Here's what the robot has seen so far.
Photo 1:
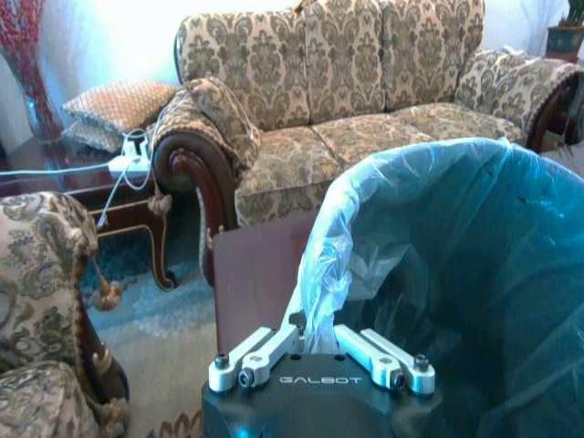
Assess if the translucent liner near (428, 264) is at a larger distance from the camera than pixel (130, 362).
No.
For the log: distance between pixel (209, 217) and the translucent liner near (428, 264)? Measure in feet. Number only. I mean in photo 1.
3.9
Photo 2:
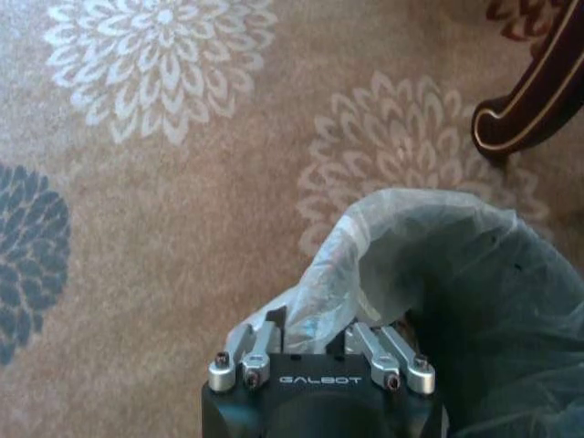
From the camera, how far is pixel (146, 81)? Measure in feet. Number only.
2.0
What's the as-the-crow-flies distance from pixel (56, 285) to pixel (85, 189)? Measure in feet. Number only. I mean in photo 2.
0.4
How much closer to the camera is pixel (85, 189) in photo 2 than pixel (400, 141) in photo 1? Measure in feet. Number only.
3.2
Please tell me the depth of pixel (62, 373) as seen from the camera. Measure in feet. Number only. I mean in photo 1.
2.2
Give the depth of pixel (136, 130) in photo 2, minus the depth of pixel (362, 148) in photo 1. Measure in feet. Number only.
-3.0
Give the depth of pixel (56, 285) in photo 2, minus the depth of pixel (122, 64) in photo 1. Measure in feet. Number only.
-4.4
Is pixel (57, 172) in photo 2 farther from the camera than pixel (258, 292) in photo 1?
No.
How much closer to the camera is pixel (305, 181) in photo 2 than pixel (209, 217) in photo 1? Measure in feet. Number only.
2.6
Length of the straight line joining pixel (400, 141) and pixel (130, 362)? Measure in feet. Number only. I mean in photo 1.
4.9
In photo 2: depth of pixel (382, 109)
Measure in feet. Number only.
2.0
